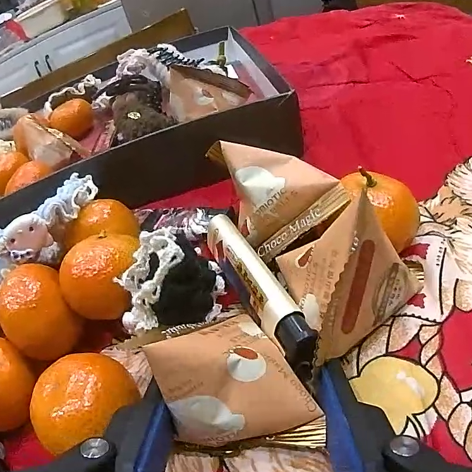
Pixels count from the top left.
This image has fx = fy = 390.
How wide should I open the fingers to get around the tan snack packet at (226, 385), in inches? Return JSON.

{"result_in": 1.4}

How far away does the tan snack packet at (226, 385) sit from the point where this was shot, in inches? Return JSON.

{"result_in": 4.0}

